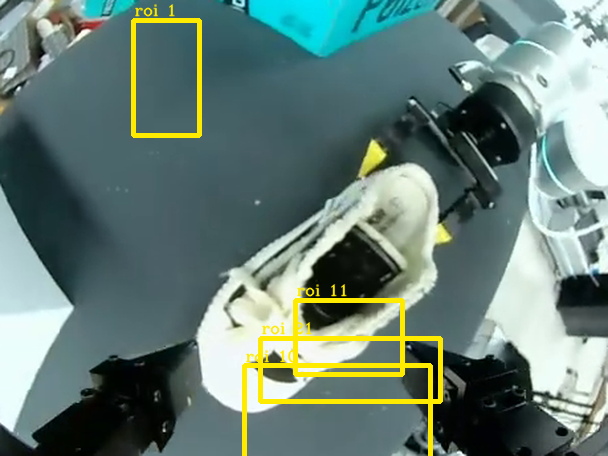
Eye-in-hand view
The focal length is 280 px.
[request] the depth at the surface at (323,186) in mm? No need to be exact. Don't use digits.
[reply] Two hundred seventy-two millimetres.
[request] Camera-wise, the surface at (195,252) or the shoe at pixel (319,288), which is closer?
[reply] The shoe at pixel (319,288).
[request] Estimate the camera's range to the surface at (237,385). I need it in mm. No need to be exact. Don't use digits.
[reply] One hundred seventy millimetres.
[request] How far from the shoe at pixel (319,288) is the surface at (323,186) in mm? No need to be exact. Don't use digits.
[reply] One hundred eighteen millimetres.
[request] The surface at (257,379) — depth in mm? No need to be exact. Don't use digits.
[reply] One hundred sixty-nine millimetres.
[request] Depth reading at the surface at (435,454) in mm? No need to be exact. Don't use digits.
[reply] Six hundred seventy-five millimetres.
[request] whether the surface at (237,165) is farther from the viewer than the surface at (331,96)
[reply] No.
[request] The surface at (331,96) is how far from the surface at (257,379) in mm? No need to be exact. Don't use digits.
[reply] Two hundred ninety-five millimetres.
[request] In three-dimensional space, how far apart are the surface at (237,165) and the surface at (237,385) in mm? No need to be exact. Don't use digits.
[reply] One hundred eighty-eight millimetres.
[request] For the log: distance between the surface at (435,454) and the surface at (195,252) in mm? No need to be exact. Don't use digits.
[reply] One thousand sixty-three millimetres.
